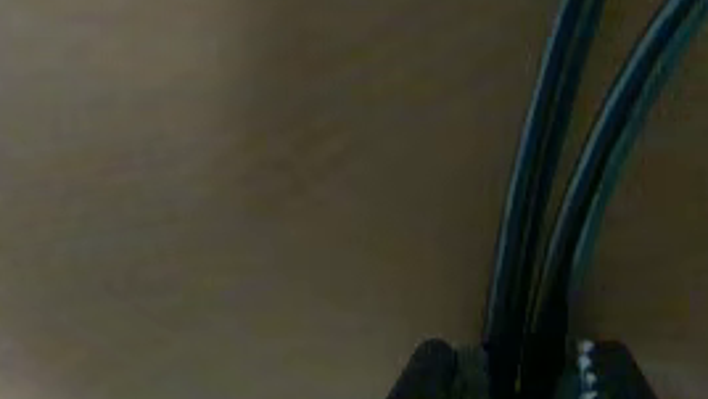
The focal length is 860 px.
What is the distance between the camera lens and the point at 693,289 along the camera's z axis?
95 mm

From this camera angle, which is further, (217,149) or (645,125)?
(217,149)

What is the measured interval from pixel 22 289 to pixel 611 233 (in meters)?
0.082

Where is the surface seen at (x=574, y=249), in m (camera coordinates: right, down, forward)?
(0.026, 0.006, 0.100)

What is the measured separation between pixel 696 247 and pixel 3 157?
0.094 meters

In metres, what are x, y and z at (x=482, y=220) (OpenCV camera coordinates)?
(0.016, 0.003, 0.104)

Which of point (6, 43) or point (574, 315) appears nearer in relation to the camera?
point (574, 315)

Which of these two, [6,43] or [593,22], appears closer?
[593,22]

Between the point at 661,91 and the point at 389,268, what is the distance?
0.040 m

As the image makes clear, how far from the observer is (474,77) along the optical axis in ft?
0.332

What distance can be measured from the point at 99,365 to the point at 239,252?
1.08 inches

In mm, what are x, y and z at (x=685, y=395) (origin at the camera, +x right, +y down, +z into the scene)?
(39, 23, 98)

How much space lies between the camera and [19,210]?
0.130 meters

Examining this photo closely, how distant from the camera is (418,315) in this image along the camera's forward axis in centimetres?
10.9

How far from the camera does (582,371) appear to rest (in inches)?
3.29

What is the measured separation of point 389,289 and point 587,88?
3.5 centimetres

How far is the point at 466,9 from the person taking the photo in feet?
0.328

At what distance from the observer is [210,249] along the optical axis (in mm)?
119

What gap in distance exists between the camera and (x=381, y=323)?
0.111m

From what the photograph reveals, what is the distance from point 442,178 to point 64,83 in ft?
0.177

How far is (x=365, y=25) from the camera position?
10.5 cm
